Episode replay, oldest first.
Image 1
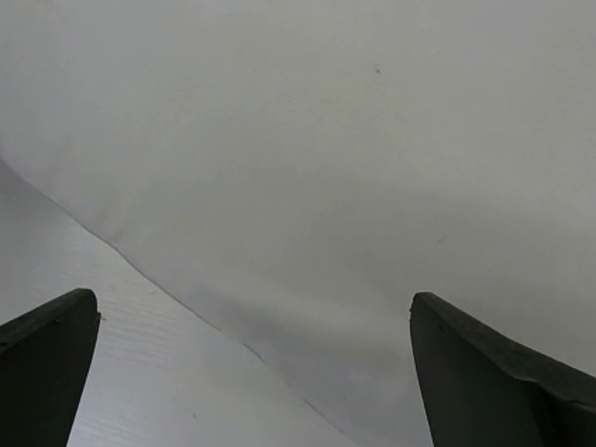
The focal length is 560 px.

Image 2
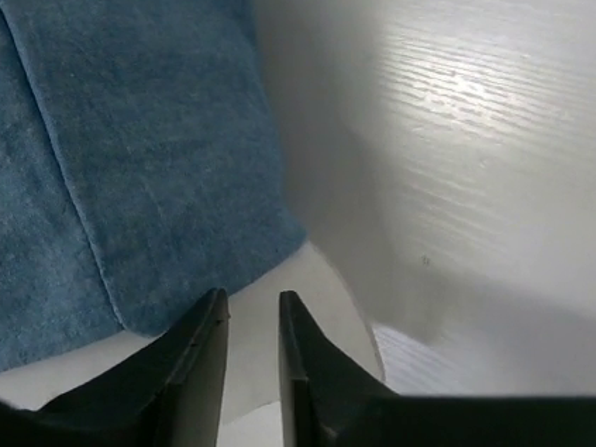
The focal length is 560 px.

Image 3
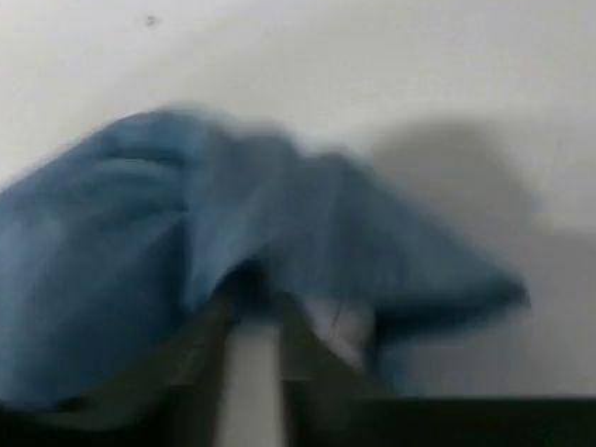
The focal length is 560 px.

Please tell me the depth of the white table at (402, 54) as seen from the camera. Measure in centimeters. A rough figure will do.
Approximately 30 cm.
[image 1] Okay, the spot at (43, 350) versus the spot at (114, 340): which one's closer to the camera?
The spot at (43, 350) is closer.
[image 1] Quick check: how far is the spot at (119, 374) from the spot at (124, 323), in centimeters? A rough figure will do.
3 cm or so.
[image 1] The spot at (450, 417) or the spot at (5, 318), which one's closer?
The closer one is the spot at (450, 417).
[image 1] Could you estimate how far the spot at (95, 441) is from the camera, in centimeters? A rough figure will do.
36 cm from the camera.
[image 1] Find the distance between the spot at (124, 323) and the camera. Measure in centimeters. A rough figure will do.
The camera is 36 cm from the spot at (124, 323).
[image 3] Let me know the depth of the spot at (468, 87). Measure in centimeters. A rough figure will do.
28 cm.
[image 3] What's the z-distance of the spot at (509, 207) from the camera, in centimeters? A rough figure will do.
Its depth is about 27 cm.
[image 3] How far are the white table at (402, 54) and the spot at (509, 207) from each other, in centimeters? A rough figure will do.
Just about 10 cm.
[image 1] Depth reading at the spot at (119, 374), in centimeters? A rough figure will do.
About 36 cm from the camera.
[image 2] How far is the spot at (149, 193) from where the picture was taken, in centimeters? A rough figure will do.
Somewhere near 16 cm.
